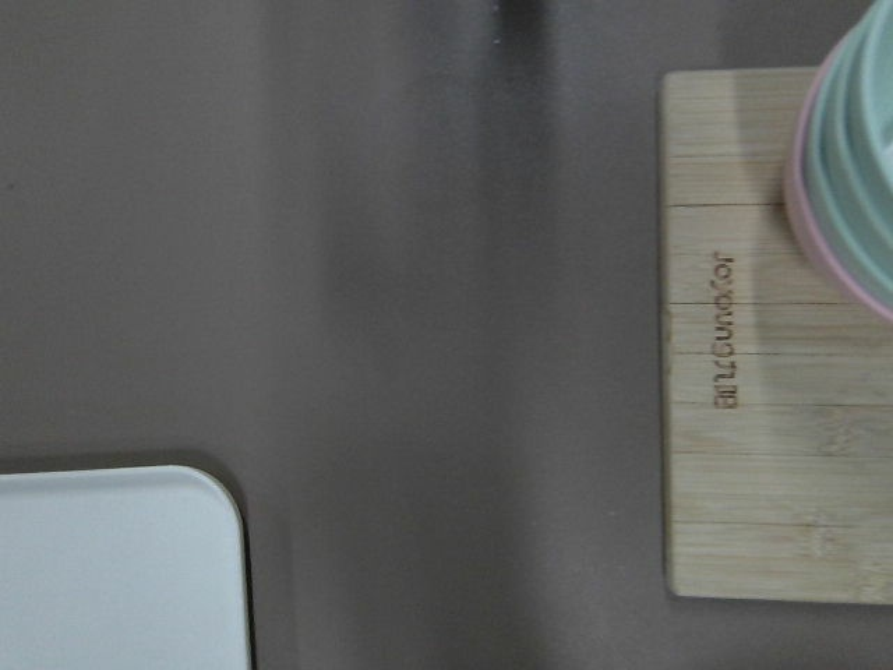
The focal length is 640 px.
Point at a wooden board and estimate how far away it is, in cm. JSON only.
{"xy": [779, 445], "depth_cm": 28.5}
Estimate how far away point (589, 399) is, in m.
0.310
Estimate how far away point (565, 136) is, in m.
0.316
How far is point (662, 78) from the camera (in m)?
0.313
